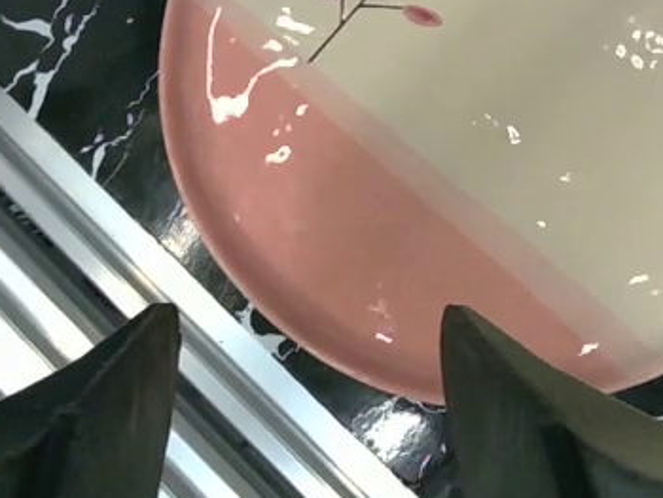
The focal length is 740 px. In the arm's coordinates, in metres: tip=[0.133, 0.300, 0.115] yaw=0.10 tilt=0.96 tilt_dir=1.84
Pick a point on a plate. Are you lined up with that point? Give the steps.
Plate: at (521, 57)
Going straight down, the gripper lands at: (380, 306)
Error right in the picture: about 0.046 m
Error up in the picture: about 0.077 m
Picture right, in the arm's axes = (cos(yaw), sin(yaw)) = (cos(0.10), sin(0.10)) = (0.995, 0.100)
Picture up, in the arm's axes = (-sin(yaw), cos(yaw)) = (-0.100, 0.995)
Move = error right * picture right + error up * picture up = 0.046 * (0.995, 0.100) + 0.077 * (-0.100, 0.995) = (0.038, 0.081) m
New position = tip + move = (0.133, 0.300) + (0.038, 0.081) = (0.171, 0.381) m
Distance to move = sqrt(0.038^2 + 0.081^2) = 0.089 m
Lined up (within 0.02 m)? 0.089 >= 0.02, so no
